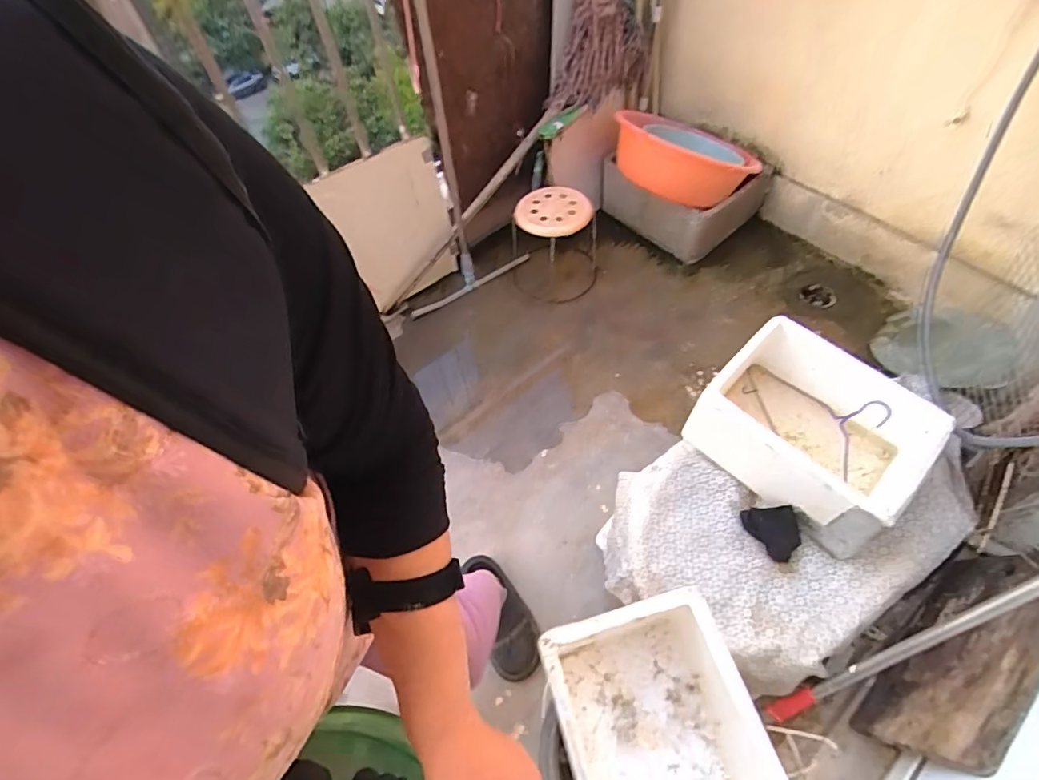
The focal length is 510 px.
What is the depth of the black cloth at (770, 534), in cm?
104.0
